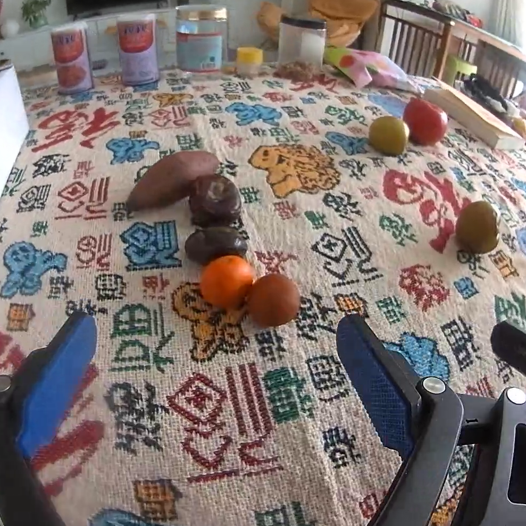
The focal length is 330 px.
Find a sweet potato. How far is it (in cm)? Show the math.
Position in the image: (169, 180)
Opposite edges: (133, 210), (204, 151)
Size in the image = √((204 - 133)² + (210 - 151)²) = 92 px
True size ≈ 7.8 cm
Distance from the camera = focal length × true size / size in the image = 330 × 7.8 / 92 = 28.0 cm
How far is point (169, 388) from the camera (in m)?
0.17
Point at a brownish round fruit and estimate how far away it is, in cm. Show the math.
Position in the image: (272, 297)
Opposite edges: (247, 300), (300, 300)
Size in the image = 300 - 247 = 53 px
True size ≈ 3.1 cm
Distance from the camera = focal length × true size / size in the image = 330 × 3.1 / 53 = 19.3 cm
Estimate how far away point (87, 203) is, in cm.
28.3
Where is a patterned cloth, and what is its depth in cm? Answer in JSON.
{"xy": [210, 436], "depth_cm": 14.8}
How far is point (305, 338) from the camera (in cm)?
19.1
